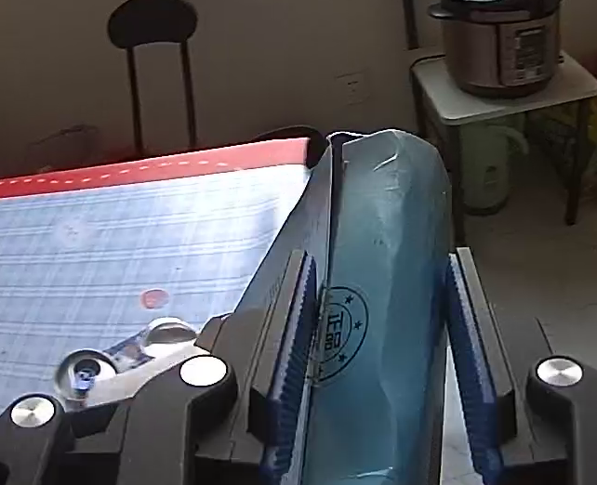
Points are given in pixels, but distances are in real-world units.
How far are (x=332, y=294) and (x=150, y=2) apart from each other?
1219mm

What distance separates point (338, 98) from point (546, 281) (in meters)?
0.755

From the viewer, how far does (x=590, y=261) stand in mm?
1325

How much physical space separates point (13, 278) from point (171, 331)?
0.250 meters

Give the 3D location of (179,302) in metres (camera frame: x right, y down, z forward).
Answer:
(-0.108, 0.057, 0.516)

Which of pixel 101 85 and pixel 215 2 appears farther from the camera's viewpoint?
pixel 101 85

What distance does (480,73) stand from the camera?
114.1 centimetres

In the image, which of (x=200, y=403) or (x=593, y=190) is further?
(x=593, y=190)

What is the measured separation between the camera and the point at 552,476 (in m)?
0.069

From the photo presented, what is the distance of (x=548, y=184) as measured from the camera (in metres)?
1.557

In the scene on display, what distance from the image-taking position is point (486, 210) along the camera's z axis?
4.987 feet

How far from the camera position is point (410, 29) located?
143.1 centimetres

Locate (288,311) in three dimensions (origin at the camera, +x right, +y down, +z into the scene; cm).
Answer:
(-0.2, 1.2, 9.8)

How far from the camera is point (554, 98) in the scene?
1140 mm

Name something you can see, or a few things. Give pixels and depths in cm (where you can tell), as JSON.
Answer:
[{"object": "black stool", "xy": [152, 19], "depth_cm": 118.7}, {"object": "flattened blue carton", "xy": [378, 373]}, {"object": "pressure cooker", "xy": [504, 38], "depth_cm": 105.0}]

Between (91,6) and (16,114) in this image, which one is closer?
(91,6)

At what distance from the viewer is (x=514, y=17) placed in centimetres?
101.7

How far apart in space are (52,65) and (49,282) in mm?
1070
